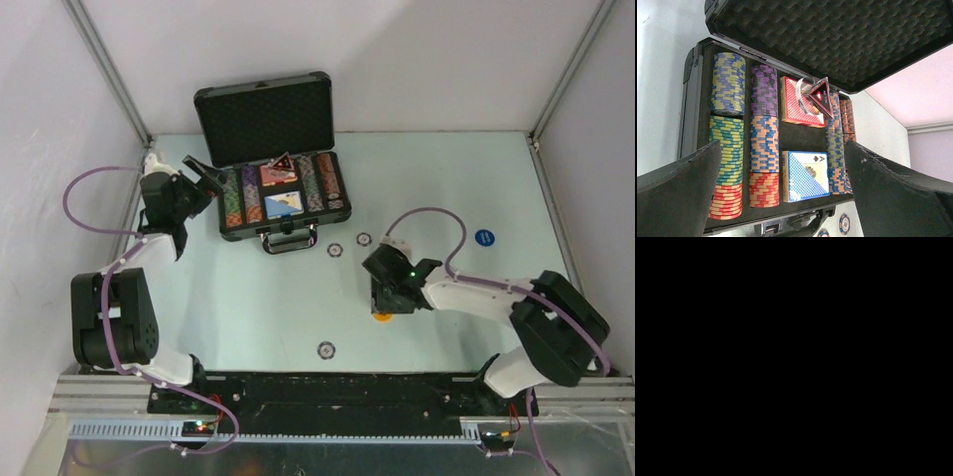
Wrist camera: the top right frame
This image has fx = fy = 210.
Q1. Which of the spot at pixel column 943, row 215 and the red-patterned deck @ column 791, row 105 is the camera farther from?
A1. The red-patterned deck @ column 791, row 105.

Q2. quick check: the dark triangular marker @ column 821, row 96 or the spot at pixel column 799, row 163 closer to cam?
A2. The spot at pixel column 799, row 163.

Q3. Depth estimate for the blue deck @ column 805, row 174, please.
A3. Approx. 295 mm.

Q4. Which of these is closer to the viewer: the spot at pixel column 785, row 75 or the spot at pixel column 720, row 65?
A4. The spot at pixel column 720, row 65.

Q5. How much is the distance from the dark triangular marker @ column 821, row 96 to the blue deck @ column 805, row 174?
A5. Approx. 123 mm.

Q6. How much distance separates the camera from the spot at pixel column 709, row 163?
A6. Approx. 122 mm.

